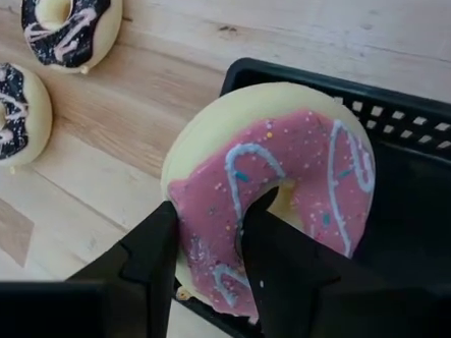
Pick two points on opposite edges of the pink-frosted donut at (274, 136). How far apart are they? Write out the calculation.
Real size ≈ 7.1 cm
Opposite edges: (180, 245), (362, 126)
Size in the image = √((362 − 180)² + (245 − 126)²) = 217 px
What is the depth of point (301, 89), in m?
0.10
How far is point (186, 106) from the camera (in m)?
0.21
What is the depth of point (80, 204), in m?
0.26
